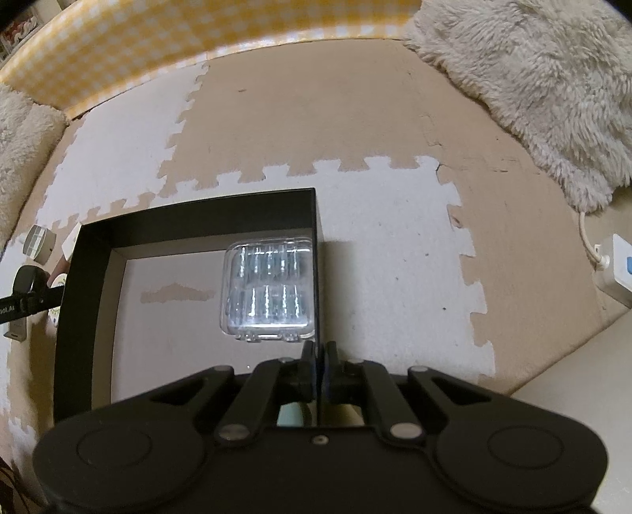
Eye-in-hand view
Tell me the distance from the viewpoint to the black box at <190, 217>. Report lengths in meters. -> 0.189 m.
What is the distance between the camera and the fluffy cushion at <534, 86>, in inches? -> 7.3 in.
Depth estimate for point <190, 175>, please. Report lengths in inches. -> 10.6 in.
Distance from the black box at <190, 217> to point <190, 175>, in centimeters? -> 11.1 cm.
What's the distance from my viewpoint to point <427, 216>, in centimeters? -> 22.9 cm.
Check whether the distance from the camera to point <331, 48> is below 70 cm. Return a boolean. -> True
